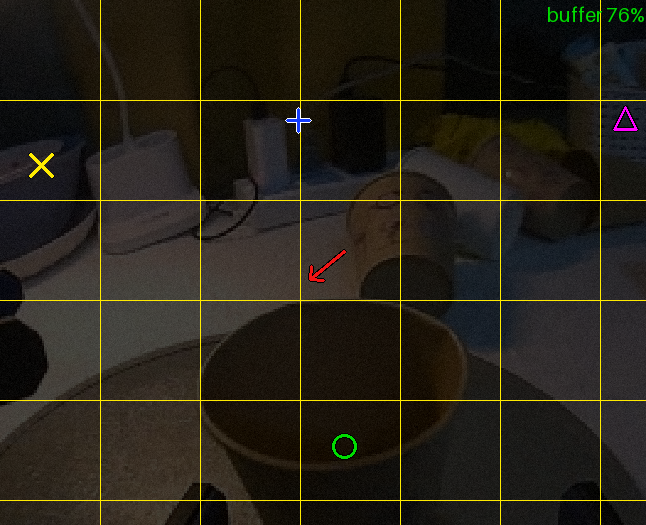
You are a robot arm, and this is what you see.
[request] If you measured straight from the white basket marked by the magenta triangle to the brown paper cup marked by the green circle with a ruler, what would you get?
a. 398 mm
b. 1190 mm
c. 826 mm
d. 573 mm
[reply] a.
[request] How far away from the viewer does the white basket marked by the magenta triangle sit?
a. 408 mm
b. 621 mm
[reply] a.
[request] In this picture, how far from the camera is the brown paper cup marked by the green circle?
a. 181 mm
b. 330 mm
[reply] a.
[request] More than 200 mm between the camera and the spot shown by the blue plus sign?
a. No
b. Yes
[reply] b.
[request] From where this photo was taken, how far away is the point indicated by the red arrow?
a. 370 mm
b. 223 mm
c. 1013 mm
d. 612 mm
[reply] a.
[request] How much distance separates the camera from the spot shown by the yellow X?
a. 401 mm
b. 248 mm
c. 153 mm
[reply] a.
